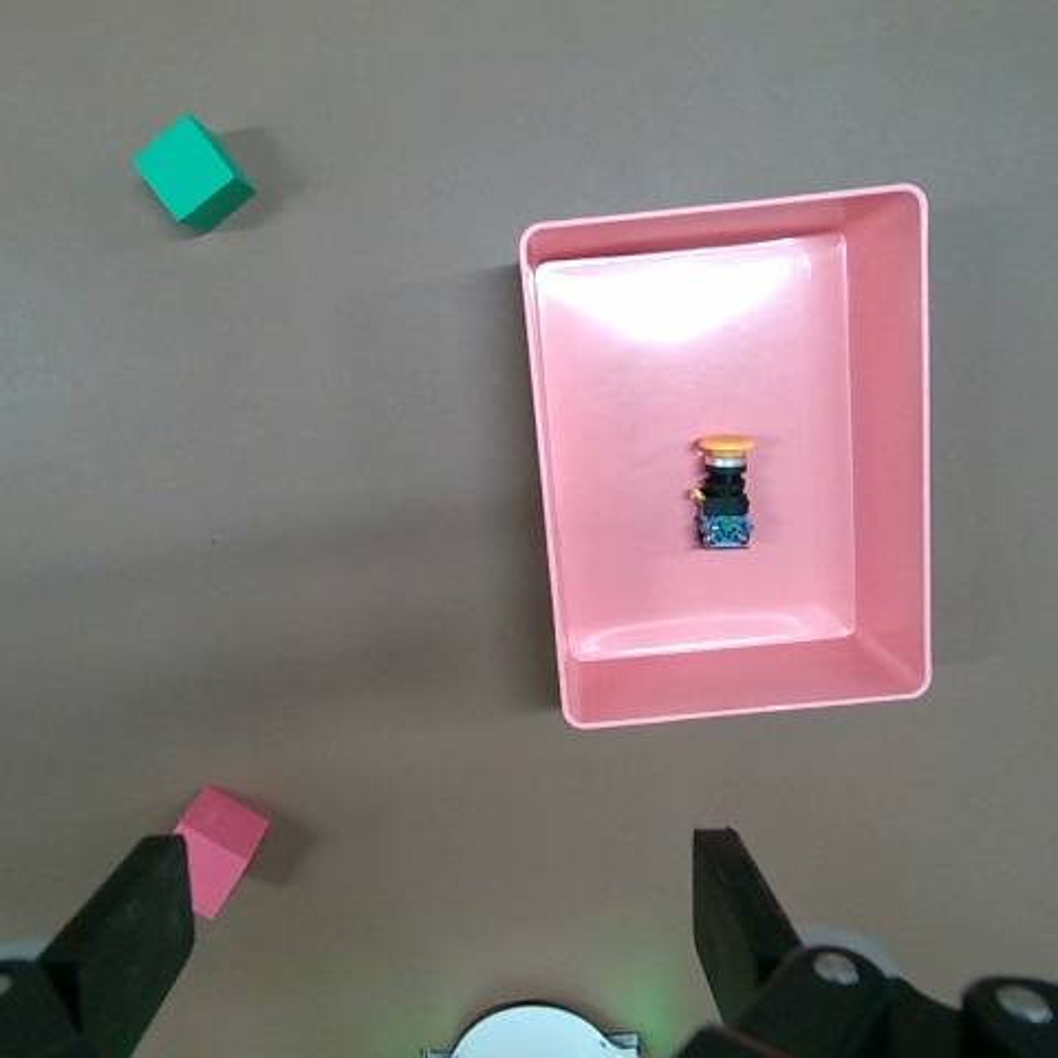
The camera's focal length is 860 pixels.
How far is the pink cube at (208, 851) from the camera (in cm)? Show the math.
Real size ≈ 5.9 cm
Edges: (174, 831), (242, 872)
Apparent size = √((242 − 174)² + (872 − 831)²) = 79 px
Distance = focal length × real size ÷ apparent size = 860 × 5.9 ÷ 79 = 64.2 cm
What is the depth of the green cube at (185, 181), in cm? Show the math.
Real size ≈ 5.4 cm
Edges: (161, 201), (225, 151)
Apparent size = √((225 − 161)² + (201 − 151)²) = 81 px
Distance = focal length × real size ÷ apparent size = 860 × 5.4 ÷ 81 = 57.3 cm
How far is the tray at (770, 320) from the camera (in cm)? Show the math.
Real size ≈ 25.3 cm
Edges: (543, 475), (927, 440)
Apparent size = √((927 − 543)² + (475 − 440)²) = 386 px
Distance = focal length × real size ÷ apparent size = 860 × 25.3 ÷ 386 = 56.4 cm
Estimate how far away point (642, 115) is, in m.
0.582
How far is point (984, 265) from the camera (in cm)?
59.6
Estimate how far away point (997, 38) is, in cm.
56.6
